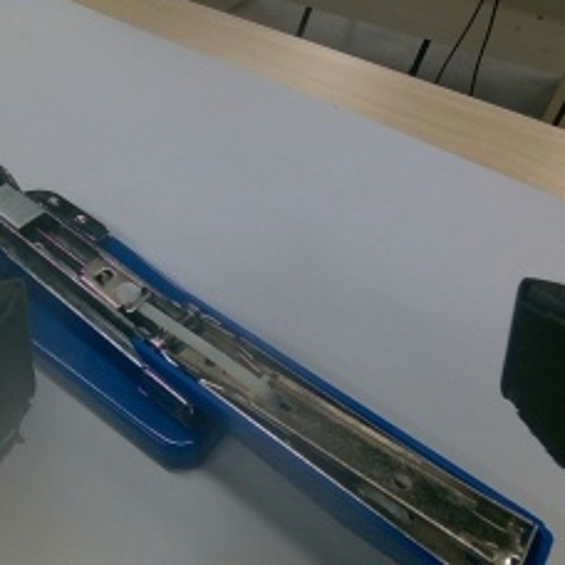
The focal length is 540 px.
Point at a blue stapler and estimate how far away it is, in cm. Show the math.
Pixel: (172, 372)
Endpoints: (186, 466), (268, 345)
Apparent size = sqrt((268 - 186)^2 + (466 - 345)^2) = 146 px
Real size ≈ 4.5 cm
Distance from the camera = focal length * real size / apparent size = 540 * 4.5 / 146 = 16.6 cm
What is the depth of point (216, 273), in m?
0.22
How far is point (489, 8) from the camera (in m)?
1.16
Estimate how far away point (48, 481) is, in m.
0.16
